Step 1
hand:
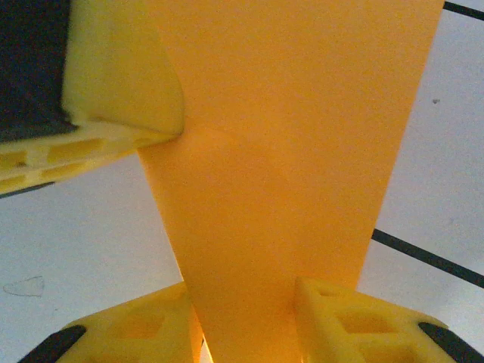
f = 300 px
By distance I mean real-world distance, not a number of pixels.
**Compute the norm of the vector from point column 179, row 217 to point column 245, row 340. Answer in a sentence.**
A string stretched from point column 179, row 217 to point column 245, row 340 would measure 0.047 m.

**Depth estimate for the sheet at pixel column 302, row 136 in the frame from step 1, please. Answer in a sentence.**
The sheet at pixel column 302, row 136 in the frame from step 1 sits 0.111 m from the camera.

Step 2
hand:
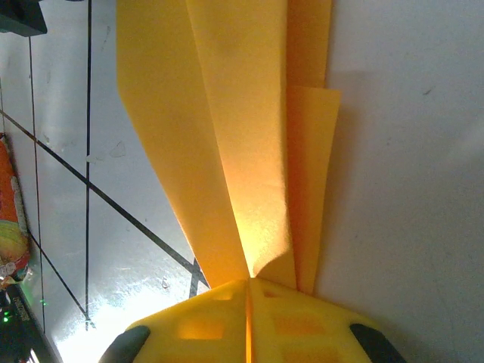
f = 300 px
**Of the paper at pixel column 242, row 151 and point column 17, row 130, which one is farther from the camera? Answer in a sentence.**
Of the pair point column 17, row 130 and the paper at pixel column 242, row 151, the one farther out is point column 17, row 130.

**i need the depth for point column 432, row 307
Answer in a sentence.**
Seen from the camera, point column 432, row 307 lies at a depth of 0.062 m.

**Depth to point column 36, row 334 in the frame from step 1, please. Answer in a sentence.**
In camera coordinates, point column 36, row 334 in the frame from step 1 has a depth of 0.104 m.

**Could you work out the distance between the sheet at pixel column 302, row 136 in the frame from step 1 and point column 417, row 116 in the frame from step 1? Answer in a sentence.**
From the sheet at pixel column 302, row 136 in the frame from step 1 to point column 417, row 116 in the frame from step 1 it is 0.045 m.

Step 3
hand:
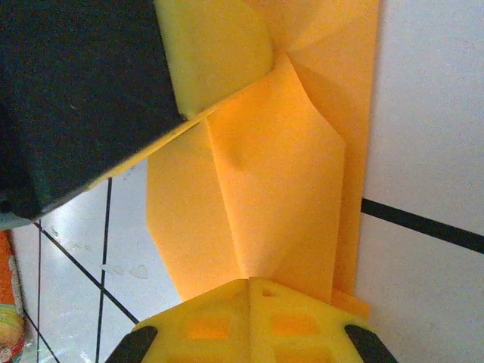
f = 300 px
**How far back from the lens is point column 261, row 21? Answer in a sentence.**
Relative to the camera, point column 261, row 21 sits at a depth of 0.081 m.

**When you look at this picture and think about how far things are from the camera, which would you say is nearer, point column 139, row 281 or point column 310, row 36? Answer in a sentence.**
Between point column 139, row 281 and point column 310, row 36, the one that comes first in depth is point column 310, row 36.

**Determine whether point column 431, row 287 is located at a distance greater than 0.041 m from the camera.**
Yes

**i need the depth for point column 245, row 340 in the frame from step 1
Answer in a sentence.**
The depth of point column 245, row 340 in the frame from step 1 is 0.097 m.

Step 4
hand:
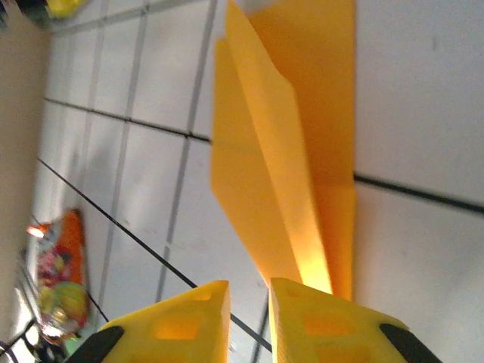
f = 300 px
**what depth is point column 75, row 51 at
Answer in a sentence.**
Point column 75, row 51 is at a depth of 0.394 m.

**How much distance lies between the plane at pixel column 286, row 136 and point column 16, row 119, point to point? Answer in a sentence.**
The vector from the plane at pixel column 286, row 136 to point column 16, row 119 has a length of 0.559 m.

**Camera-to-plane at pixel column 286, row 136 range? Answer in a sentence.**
In camera coordinates, the plane at pixel column 286, row 136 has a depth of 0.149 m.

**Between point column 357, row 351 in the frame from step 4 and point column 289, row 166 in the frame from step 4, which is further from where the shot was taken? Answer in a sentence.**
Comparing point column 357, row 351 in the frame from step 4 and point column 289, row 166 in the frame from step 4, the more distant object is point column 289, row 166 in the frame from step 4.

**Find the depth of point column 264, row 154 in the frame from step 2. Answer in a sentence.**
The distance from the camera to point column 264, row 154 in the frame from step 2 is 0.080 m.

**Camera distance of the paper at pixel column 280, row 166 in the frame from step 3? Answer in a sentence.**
The picture puts the paper at pixel column 280, row 166 in the frame from step 3 at a depth of 0.091 m.

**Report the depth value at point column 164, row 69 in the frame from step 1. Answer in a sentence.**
Along the camera's viewing axis, point column 164, row 69 in the frame from step 1 is 0.076 m out.

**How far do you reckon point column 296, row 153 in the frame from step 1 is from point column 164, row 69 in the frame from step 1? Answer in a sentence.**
A string stretched from point column 296, row 153 in the frame from step 1 to point column 164, row 69 in the frame from step 1 would measure 0.055 m.

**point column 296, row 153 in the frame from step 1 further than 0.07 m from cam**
Yes

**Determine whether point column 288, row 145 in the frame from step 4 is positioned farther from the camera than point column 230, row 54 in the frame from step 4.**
No

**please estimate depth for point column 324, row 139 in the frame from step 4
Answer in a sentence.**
Looking through the camera, point column 324, row 139 in the frame from step 4 is about 0.142 m away.

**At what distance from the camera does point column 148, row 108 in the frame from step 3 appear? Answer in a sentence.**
The depth of point column 148, row 108 in the frame from step 3 is 0.059 m.

